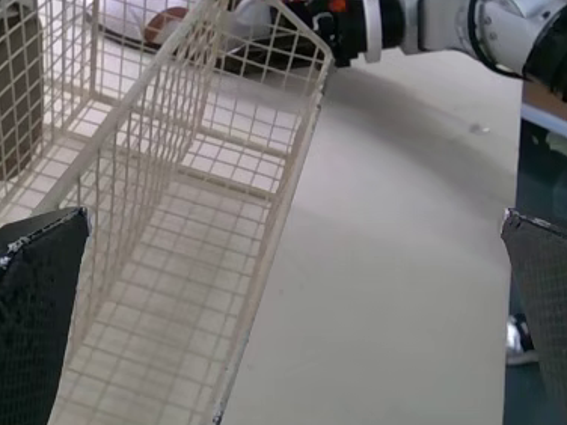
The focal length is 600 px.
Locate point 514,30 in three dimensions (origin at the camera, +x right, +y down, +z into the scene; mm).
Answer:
(163, -128, 424)

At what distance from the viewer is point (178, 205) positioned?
369mm

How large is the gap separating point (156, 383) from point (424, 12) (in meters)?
0.34

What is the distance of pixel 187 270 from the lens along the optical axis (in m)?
0.34

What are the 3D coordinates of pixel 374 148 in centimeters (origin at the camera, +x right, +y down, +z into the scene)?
(7.0, -4.9, 46.2)

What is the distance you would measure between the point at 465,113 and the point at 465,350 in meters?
0.26

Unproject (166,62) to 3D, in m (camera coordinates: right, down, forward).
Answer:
(-0.046, -0.059, 0.229)

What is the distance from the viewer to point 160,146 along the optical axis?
326mm

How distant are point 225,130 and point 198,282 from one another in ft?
0.46

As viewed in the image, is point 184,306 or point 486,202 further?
point 486,202

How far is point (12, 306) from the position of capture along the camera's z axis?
2.69 inches

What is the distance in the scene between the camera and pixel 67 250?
0.09m

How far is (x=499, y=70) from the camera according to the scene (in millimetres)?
454

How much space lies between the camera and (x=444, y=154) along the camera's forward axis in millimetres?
481

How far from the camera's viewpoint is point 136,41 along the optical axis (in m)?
0.46

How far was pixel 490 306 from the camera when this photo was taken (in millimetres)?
377

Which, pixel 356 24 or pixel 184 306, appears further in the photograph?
pixel 356 24

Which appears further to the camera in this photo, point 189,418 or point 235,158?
point 235,158

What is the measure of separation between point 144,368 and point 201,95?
173mm

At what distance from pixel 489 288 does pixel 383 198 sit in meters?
0.09

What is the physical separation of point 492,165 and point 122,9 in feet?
1.05
